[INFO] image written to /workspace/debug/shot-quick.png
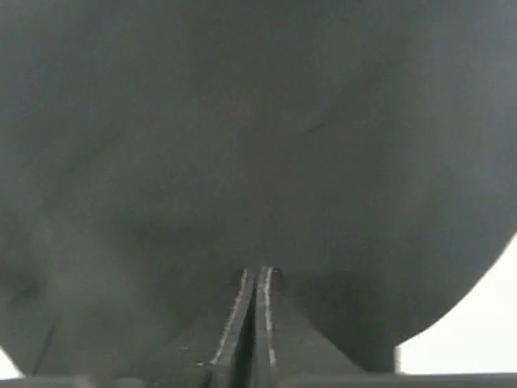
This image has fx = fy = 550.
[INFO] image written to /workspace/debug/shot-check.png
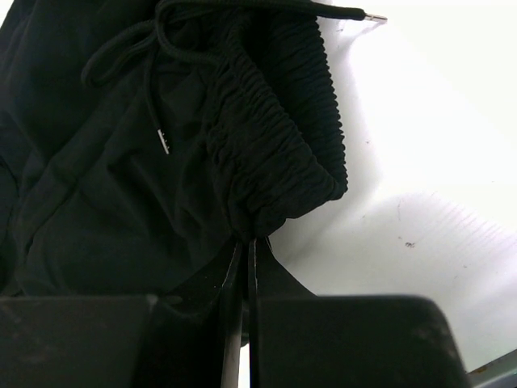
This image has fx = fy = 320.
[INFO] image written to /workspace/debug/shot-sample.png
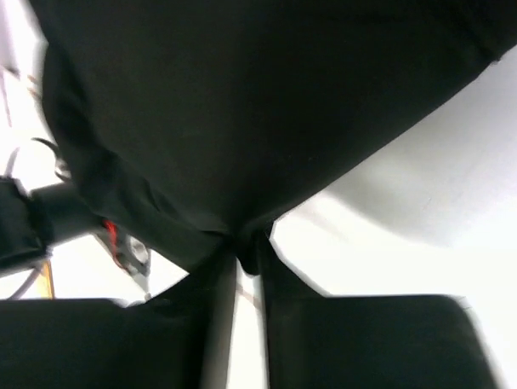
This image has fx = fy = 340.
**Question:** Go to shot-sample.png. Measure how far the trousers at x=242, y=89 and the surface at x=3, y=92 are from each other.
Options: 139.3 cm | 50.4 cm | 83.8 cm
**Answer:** 50.4 cm

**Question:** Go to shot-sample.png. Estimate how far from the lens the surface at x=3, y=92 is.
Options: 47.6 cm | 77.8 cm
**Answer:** 47.6 cm

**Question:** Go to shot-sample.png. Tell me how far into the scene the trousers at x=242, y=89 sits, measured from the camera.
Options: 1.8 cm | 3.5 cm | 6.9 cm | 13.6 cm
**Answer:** 13.6 cm

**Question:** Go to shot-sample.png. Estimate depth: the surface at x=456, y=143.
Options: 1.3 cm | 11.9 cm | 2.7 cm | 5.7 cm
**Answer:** 11.9 cm

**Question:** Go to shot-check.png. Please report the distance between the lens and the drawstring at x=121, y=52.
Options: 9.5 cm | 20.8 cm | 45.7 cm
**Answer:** 20.8 cm

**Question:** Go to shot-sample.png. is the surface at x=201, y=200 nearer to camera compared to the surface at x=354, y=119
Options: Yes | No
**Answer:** No

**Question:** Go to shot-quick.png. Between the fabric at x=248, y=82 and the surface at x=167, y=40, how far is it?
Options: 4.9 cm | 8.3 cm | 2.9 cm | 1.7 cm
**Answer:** 4.9 cm

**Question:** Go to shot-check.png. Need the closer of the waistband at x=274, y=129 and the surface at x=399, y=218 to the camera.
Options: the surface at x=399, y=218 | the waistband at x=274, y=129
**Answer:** the waistband at x=274, y=129

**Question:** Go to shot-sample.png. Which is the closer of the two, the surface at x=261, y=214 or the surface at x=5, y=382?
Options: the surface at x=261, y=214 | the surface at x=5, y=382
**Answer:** the surface at x=5, y=382

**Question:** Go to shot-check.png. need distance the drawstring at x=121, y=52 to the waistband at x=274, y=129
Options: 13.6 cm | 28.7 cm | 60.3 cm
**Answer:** 13.6 cm

